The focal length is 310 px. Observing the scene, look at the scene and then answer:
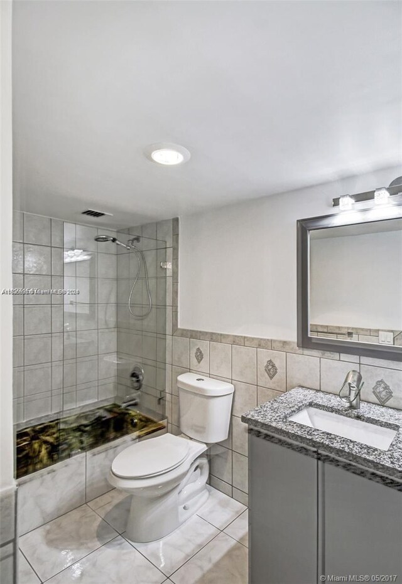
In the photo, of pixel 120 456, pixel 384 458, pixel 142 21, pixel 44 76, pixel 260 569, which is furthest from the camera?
pixel 120 456

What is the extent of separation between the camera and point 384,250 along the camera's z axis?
1624 mm

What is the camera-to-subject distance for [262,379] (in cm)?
204

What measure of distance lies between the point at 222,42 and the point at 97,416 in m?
2.50

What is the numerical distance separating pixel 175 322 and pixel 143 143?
1.59 m

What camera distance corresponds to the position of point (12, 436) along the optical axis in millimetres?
470

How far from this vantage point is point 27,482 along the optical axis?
6.16 ft

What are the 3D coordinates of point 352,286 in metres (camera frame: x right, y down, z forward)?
(0.85, -0.03, 1.73)

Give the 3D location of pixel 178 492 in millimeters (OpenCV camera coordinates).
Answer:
(-147, 1285, 1969)

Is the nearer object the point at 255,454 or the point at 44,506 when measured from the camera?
the point at 255,454

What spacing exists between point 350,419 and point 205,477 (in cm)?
126

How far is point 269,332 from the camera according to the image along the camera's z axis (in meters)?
2.03

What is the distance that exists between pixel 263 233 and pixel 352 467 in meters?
1.40

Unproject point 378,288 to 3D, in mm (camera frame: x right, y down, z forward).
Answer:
(945, -17, 1641)

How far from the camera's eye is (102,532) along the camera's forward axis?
1881 mm

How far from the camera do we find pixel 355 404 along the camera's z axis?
1531 millimetres

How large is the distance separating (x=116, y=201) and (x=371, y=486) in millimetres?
2077

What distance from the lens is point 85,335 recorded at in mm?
2420

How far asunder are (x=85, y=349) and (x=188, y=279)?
987mm

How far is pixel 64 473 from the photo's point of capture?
6.73ft

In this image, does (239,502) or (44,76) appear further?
(239,502)

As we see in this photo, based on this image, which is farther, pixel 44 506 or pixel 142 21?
pixel 44 506

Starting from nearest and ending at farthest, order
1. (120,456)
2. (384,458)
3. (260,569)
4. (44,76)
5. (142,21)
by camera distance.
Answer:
(142,21) < (44,76) < (384,458) < (260,569) < (120,456)
